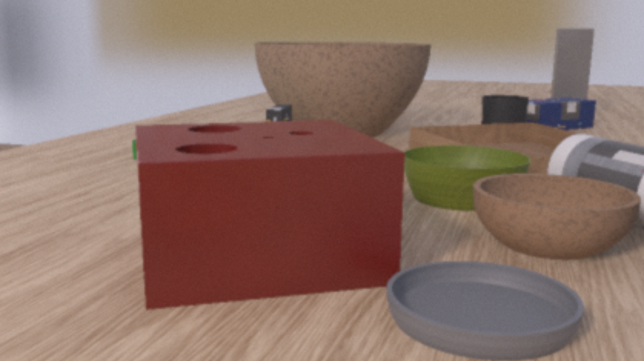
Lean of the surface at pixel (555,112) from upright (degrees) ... 0°
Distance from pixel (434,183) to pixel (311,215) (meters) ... 0.186 metres
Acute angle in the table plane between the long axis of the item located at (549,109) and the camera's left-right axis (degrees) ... 29°
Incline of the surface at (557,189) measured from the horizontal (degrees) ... 80°
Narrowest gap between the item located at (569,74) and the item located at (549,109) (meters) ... 0.029 metres
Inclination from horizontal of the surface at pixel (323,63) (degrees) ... 82°
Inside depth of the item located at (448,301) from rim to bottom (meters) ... 0.010 metres
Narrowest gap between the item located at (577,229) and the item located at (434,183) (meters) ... 0.024 metres
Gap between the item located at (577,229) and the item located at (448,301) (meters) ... 0.041 metres
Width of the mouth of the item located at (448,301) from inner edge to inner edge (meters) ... 0.081 metres
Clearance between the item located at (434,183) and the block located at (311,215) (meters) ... 0.075 metres
